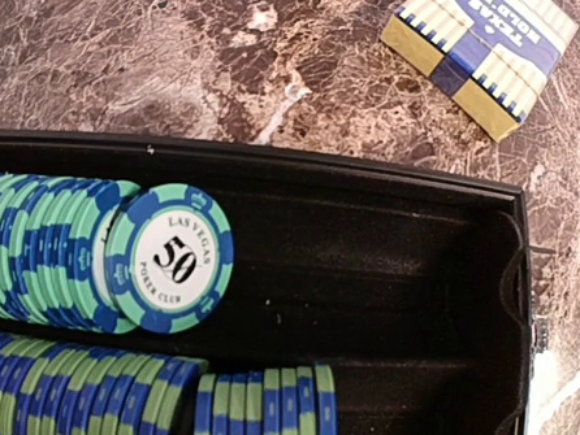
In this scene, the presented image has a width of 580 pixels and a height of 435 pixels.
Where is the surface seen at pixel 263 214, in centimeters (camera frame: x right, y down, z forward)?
(-0.8, -0.1, 12.6)

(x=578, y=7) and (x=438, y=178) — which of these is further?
(x=578, y=7)

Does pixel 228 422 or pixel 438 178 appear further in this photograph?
pixel 438 178

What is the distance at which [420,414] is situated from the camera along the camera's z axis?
0.414ft

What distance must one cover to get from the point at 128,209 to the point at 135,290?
0.02 m

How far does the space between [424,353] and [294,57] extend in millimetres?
117

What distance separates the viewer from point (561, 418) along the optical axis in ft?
0.47

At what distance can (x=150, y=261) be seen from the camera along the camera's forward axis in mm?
107

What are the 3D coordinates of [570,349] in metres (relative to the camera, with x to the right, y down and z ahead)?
(0.115, 0.051, 0.152)

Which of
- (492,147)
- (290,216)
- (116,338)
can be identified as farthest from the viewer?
(492,147)

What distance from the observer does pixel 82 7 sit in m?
0.16

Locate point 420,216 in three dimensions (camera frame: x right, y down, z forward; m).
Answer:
(0.039, -0.001, 0.129)

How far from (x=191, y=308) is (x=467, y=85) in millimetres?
131

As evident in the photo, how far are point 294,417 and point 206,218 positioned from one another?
0.06 m

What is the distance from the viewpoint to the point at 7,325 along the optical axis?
10.1 cm

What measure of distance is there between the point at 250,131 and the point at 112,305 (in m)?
0.08

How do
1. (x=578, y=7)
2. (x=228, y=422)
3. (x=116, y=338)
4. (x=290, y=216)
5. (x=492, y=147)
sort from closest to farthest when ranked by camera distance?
(x=228, y=422) → (x=116, y=338) → (x=290, y=216) → (x=492, y=147) → (x=578, y=7)

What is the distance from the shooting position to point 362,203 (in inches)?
4.99

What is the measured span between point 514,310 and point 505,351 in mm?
12

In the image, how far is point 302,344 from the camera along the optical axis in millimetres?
127

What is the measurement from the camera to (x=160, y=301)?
11.0cm

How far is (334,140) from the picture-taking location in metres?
0.16
